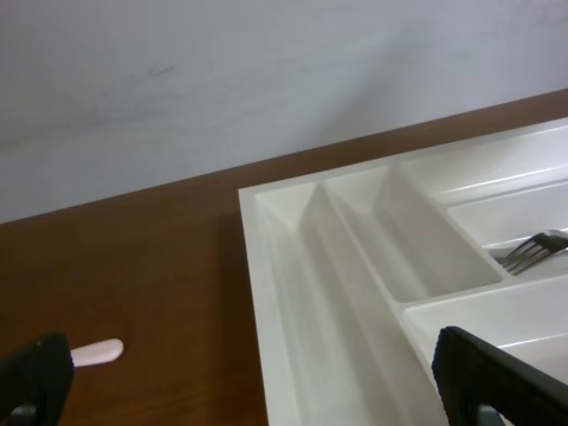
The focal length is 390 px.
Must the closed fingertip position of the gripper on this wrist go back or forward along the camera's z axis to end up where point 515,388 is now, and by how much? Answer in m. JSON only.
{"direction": "back", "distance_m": 0.025}

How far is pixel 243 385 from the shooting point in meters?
0.280

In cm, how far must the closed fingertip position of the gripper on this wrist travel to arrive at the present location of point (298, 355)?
21.4

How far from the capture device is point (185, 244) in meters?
0.453

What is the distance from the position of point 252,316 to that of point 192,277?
92 mm

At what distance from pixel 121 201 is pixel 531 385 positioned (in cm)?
59.7

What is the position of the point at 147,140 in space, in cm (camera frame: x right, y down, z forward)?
(-21.2, -11.3, 58.1)

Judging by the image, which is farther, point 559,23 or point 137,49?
point 559,23

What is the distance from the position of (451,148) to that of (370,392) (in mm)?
294

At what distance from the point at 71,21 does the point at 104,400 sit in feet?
1.559

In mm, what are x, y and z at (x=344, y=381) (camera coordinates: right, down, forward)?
(42, 118, 271)

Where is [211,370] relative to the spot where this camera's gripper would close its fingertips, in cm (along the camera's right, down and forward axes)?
(-4.9, 8.9, 20.0)

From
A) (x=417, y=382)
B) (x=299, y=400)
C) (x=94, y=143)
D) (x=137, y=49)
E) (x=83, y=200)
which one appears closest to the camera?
(x=417, y=382)

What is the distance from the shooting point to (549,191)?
1.171 feet

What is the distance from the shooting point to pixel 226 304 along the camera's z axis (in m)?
0.355

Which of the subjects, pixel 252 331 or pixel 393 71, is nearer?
pixel 252 331

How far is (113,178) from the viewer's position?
1.956ft

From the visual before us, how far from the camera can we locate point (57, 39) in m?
0.497

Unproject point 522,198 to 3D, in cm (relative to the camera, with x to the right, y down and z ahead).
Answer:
(21.2, -1.3, 35.7)

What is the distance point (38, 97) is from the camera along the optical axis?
524 millimetres

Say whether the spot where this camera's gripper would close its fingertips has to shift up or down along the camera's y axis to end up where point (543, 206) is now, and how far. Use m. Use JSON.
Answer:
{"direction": "up", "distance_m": 0.040}

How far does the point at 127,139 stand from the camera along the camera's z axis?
0.574 meters

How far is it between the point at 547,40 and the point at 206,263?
2.100 ft

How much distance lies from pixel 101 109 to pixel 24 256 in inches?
9.17

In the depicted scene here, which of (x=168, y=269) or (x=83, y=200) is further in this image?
(x=83, y=200)

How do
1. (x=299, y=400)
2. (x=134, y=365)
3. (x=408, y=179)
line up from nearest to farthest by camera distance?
(x=299, y=400) → (x=134, y=365) → (x=408, y=179)

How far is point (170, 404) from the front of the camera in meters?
0.274
